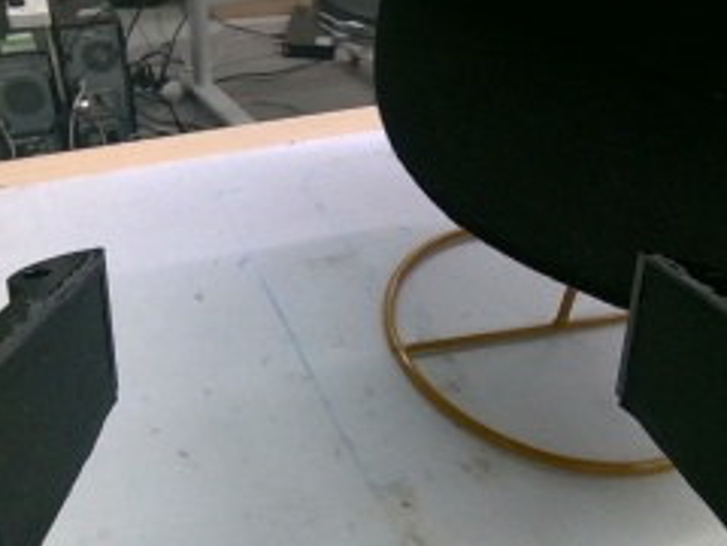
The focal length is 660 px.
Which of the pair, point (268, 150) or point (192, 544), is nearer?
point (192, 544)

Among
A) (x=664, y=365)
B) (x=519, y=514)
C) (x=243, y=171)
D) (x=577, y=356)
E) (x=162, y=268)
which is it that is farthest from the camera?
(x=243, y=171)

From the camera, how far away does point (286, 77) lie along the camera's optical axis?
214.2cm

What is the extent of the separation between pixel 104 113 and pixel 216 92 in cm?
35.4

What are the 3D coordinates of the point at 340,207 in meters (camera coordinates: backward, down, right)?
(-0.390, -0.039, -0.014)

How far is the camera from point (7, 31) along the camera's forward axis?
1344 mm

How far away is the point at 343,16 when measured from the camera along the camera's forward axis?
45.88 inches

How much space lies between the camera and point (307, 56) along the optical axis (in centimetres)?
229.3

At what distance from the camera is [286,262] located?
0.34 metres

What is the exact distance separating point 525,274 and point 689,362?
267 mm

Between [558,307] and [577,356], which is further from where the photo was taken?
[558,307]

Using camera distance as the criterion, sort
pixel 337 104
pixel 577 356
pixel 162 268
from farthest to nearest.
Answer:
pixel 337 104 > pixel 162 268 > pixel 577 356

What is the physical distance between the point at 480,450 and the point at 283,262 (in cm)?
14.1

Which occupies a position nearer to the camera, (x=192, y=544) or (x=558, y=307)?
(x=192, y=544)

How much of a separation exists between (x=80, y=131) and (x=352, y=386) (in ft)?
4.70

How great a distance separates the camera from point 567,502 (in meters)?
0.25

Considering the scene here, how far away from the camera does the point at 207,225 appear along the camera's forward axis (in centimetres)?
36.6

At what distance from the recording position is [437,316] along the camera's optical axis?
322 millimetres

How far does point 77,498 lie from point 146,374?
62 millimetres

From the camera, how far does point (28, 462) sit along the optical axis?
71 millimetres

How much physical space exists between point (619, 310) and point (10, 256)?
0.31m

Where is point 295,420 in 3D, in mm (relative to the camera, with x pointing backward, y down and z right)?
(-267, 59, -28)

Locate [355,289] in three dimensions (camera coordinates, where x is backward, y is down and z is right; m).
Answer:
(-0.333, 0.008, -0.005)
